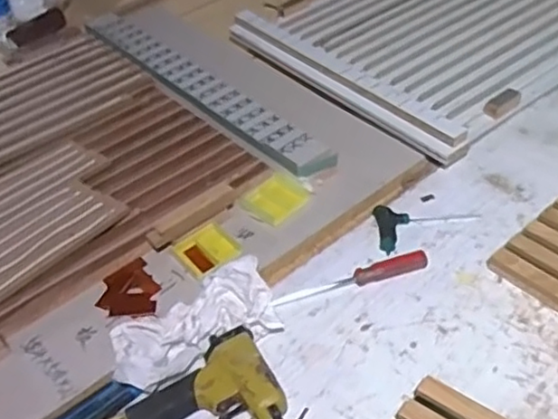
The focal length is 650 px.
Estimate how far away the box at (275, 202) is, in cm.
82.6
